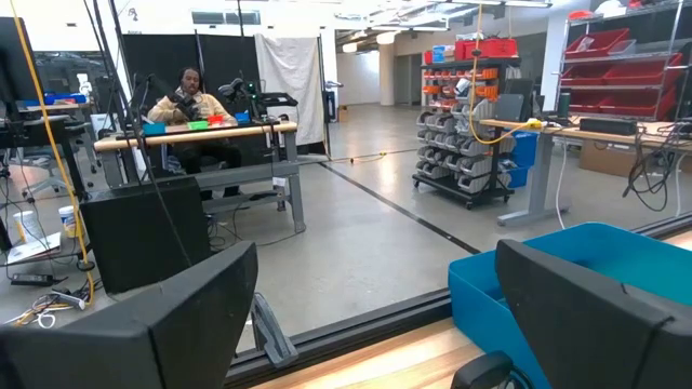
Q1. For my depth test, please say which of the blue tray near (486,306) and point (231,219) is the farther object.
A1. point (231,219)

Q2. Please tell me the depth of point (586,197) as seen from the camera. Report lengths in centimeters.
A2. 321.4

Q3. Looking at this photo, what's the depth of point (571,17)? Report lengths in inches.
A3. 191.3

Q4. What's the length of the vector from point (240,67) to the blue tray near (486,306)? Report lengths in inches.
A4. 127.3

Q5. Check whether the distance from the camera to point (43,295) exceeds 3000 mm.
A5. no

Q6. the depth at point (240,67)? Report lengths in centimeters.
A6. 309.4

